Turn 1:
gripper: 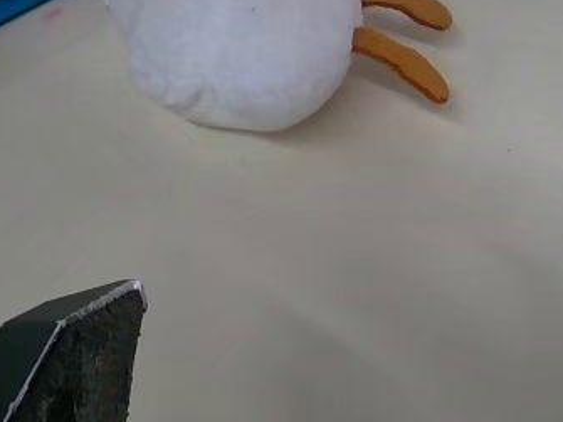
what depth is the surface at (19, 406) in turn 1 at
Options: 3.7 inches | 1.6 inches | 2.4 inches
2.4 inches
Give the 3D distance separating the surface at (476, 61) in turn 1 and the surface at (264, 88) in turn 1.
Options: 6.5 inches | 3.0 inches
3.0 inches
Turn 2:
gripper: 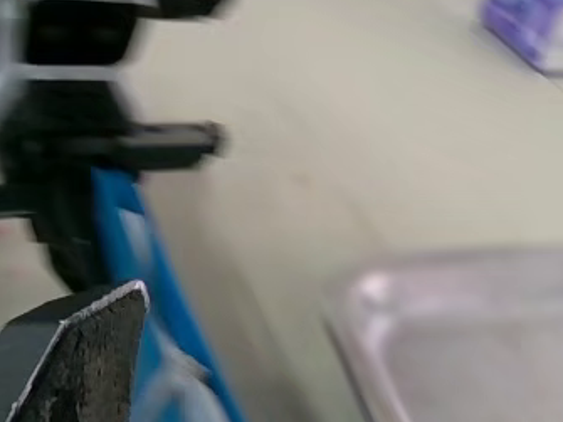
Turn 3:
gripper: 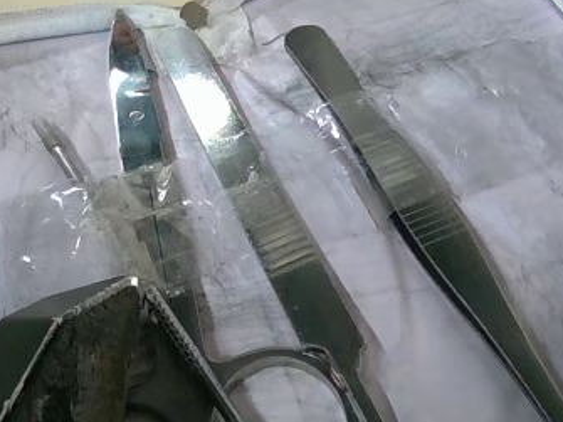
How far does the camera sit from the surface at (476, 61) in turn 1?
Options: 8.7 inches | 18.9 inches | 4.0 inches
8.7 inches
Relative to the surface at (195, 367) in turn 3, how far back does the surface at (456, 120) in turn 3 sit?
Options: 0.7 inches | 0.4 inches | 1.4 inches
1.4 inches
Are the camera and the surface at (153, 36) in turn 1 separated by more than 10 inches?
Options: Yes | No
No
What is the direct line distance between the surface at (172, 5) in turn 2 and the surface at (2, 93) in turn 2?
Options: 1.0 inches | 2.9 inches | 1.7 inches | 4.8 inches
2.9 inches
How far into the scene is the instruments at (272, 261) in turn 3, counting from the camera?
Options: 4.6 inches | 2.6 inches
4.6 inches
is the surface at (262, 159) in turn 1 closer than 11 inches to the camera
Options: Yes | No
Yes
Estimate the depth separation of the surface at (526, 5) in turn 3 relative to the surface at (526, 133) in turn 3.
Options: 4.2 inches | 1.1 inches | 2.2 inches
1.1 inches
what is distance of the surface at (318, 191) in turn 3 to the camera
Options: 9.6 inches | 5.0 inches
5.0 inches
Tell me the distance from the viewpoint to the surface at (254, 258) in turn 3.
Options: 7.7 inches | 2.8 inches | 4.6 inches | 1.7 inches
4.6 inches
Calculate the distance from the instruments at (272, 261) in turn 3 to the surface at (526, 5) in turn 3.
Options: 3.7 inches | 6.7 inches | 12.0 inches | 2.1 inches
3.7 inches
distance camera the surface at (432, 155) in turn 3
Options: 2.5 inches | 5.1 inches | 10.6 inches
5.1 inches
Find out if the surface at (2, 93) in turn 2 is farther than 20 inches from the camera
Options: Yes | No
No
